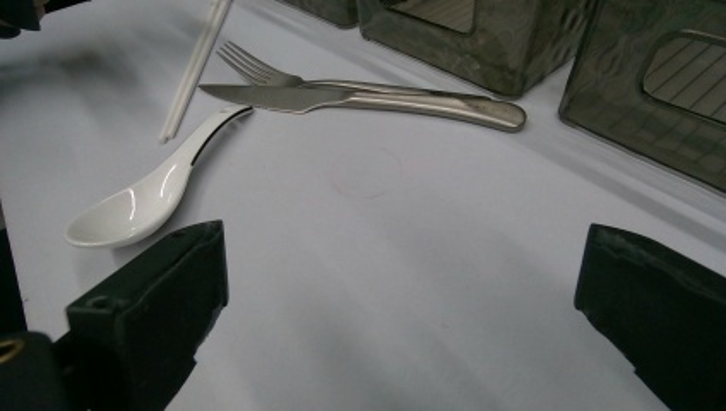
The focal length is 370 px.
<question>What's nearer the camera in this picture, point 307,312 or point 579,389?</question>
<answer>point 579,389</answer>
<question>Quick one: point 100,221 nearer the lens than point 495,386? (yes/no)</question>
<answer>no</answer>
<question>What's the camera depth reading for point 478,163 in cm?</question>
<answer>19.7 centimetres</answer>
